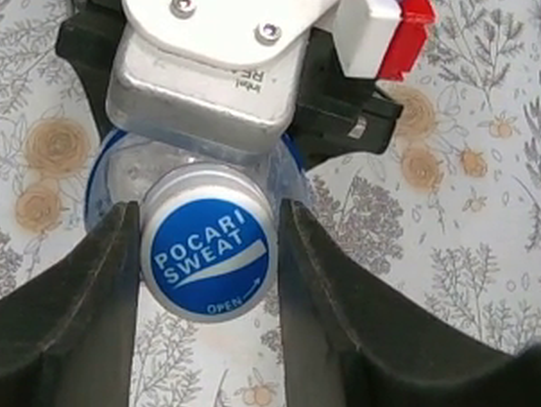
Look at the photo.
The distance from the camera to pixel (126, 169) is 0.17 metres.
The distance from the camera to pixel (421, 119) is 0.49 metres.
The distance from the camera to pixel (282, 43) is 0.16 metres.
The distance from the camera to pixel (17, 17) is 0.45 metres.
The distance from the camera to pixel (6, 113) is 0.43 metres.
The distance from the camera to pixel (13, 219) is 0.41 metres.
